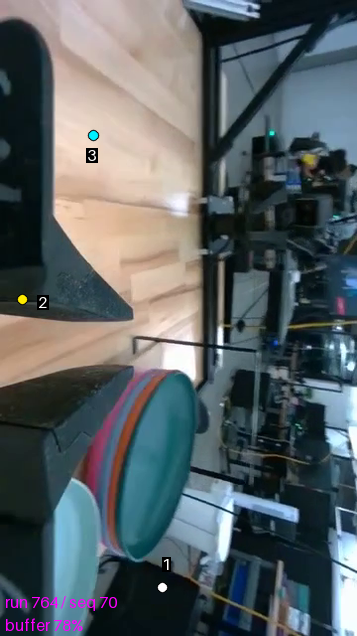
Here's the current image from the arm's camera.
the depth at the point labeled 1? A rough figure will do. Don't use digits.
one hundred eighty-two centimetres
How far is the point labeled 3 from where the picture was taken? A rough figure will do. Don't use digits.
thirty-five centimetres
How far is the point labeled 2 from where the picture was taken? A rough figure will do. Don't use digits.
six centimetres
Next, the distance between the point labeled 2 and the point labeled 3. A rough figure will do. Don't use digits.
thirty-six centimetres
